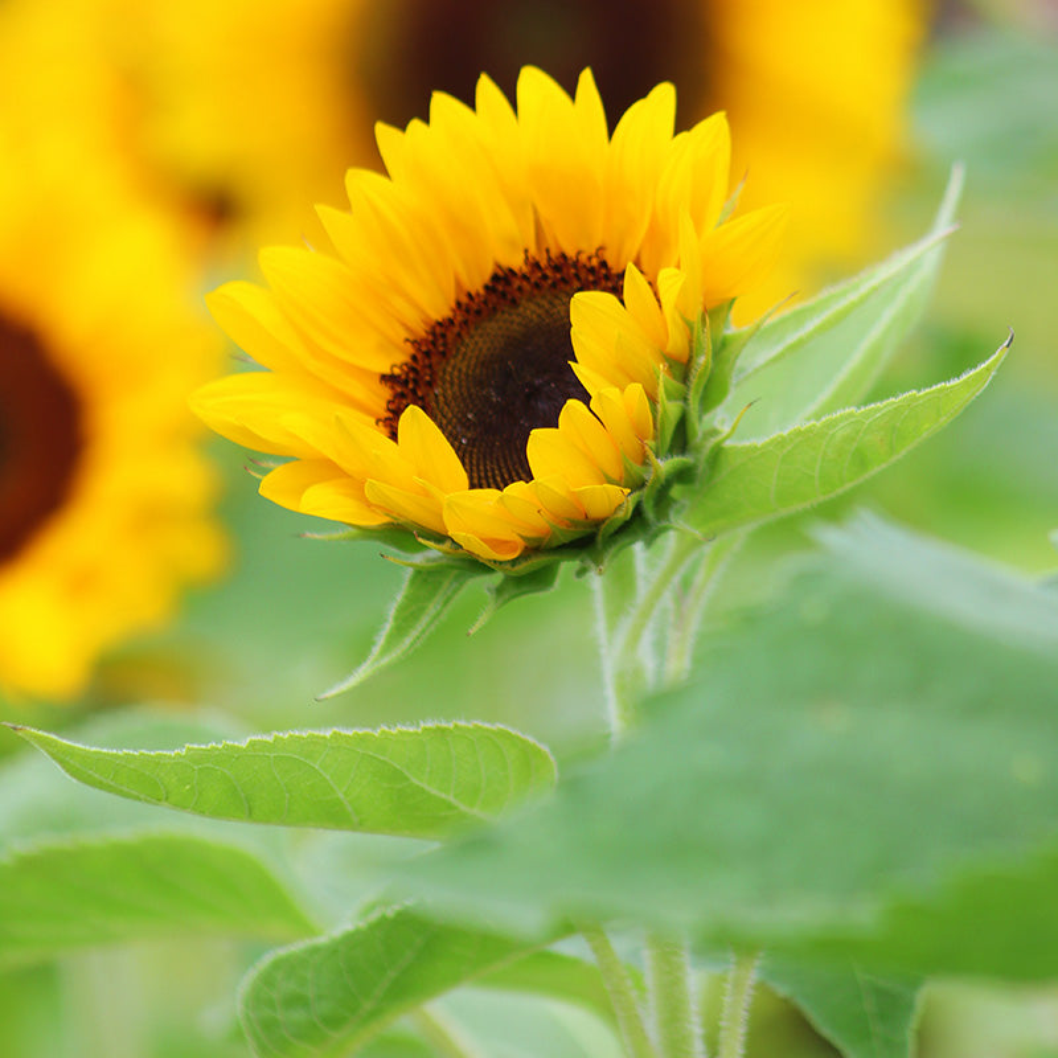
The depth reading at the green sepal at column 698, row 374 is 43.2 cm.
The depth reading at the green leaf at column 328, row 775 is 40.3 cm.
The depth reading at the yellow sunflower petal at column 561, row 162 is 46.1 cm.
